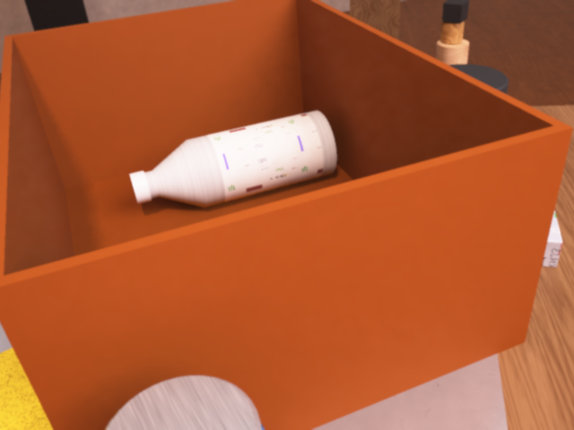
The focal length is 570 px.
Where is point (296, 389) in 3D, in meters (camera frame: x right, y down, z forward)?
(0.006, 0.102, 0.333)

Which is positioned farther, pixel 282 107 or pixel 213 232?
pixel 282 107

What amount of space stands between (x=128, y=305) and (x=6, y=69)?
0.975 feet

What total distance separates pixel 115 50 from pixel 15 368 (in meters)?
0.331

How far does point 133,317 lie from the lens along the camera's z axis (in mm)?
264

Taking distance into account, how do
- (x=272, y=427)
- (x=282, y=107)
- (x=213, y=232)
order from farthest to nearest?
(x=282, y=107), (x=272, y=427), (x=213, y=232)

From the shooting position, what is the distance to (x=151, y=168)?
659 mm

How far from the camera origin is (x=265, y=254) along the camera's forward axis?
0.898 feet

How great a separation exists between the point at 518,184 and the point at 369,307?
0.358 ft

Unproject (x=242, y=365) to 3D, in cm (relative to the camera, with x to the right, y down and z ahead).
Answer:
(-2.4, 8.1, 30.6)

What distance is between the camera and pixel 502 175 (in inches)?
12.09

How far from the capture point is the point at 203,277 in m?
0.267

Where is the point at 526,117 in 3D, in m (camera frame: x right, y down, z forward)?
(0.142, -0.058, 0.332)

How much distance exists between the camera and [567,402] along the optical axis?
1.179 ft

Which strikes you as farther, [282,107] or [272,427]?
[282,107]

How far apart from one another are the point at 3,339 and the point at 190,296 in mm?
258

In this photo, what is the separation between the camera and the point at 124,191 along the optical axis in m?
0.621

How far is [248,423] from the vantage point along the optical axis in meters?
0.226

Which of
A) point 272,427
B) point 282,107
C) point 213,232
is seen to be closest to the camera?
point 213,232

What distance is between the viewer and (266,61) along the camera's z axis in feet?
2.115

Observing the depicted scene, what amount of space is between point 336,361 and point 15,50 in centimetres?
41.8

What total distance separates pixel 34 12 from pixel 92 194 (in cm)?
216.0
